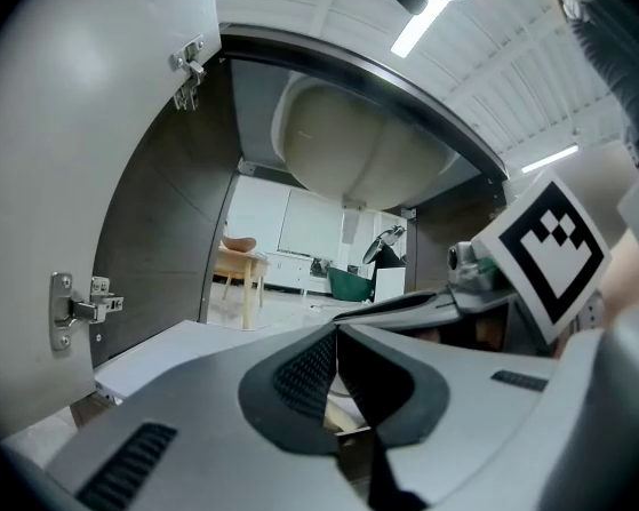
Between pixel (x=352, y=129) and the sink bowl @ (x=351, y=144), how far is it? Tell me briefly.
Answer: The sink bowl @ (x=351, y=144) and pixel (x=352, y=129) are 3.1 cm apart.
Who's closer to the camera, pixel (x=255, y=304) or the sink bowl @ (x=351, y=144)? Answer in a sentence.
Answer: Weighing pixel (x=255, y=304) against the sink bowl @ (x=351, y=144) for camera distance, the nearer is the sink bowl @ (x=351, y=144).
How far is pixel (x=309, y=269) from where the picture was taken? Tell me briefly.
Answer: Pixel (x=309, y=269) sits 353.1 cm from the camera.
